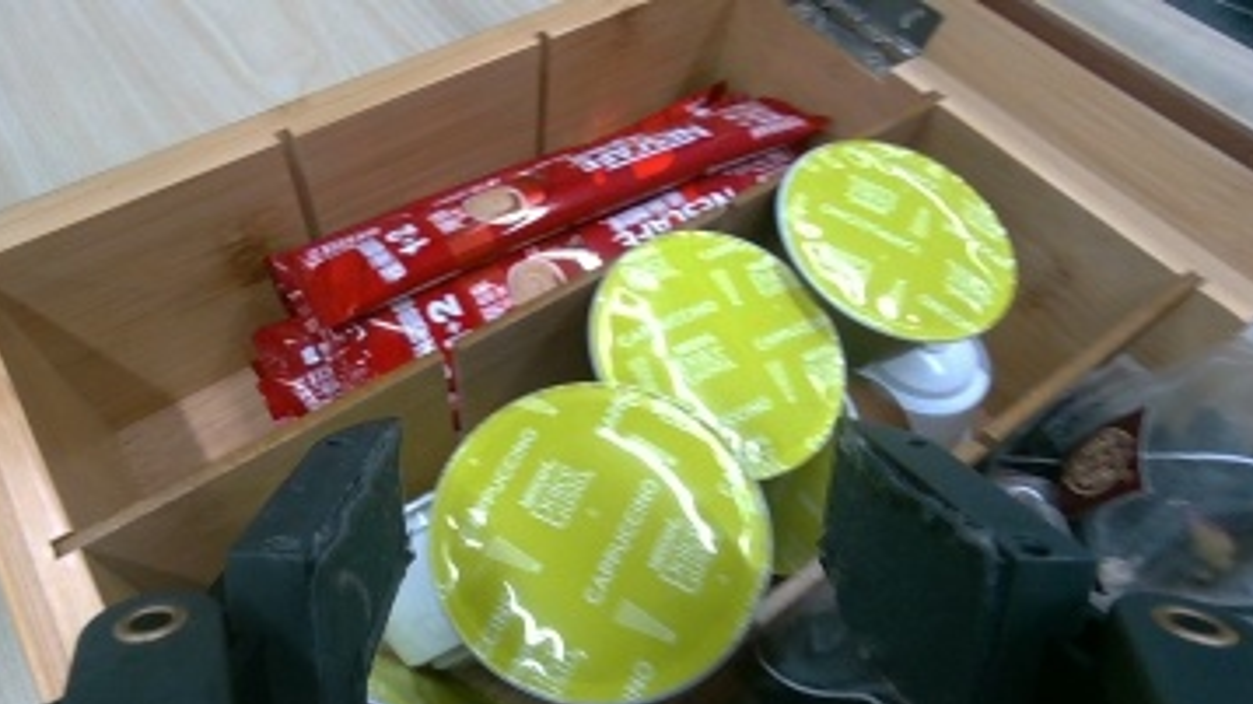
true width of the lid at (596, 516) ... 5.2cm
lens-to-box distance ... 16.8cm
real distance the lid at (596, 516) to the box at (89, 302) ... 12.8cm
